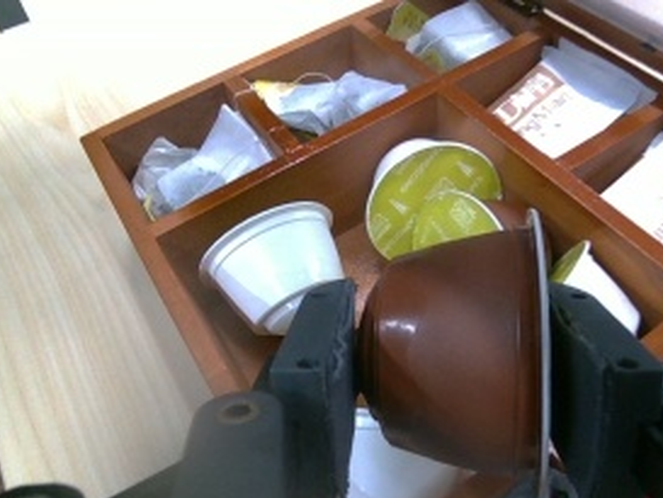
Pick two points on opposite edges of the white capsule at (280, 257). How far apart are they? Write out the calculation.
True span ≈ 4.9 cm
Endpoints: (231, 304), (331, 211)
Apparent span = √((331 − 231)² + (304 − 211)²) = 137 px
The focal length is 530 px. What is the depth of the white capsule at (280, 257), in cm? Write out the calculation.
Depth = focal length × true span / apparent span = 530 × 4.9 / 137 = 19.0 cm
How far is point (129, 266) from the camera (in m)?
0.233
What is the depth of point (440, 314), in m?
0.085
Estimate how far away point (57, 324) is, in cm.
22.0
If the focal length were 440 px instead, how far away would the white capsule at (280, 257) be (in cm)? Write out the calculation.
Depth = focal length × true span / apparent span = 440 × 4.9 / 137 = 15.7 cm
